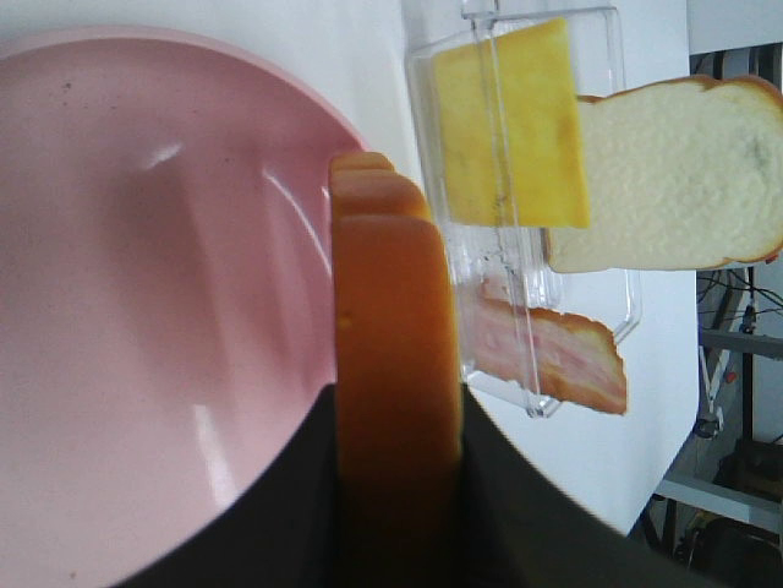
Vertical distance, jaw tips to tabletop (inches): 4.5
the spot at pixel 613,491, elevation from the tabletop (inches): 0.0
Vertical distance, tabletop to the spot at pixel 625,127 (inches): 2.3
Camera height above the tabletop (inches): 7.6
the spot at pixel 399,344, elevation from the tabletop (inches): 5.5
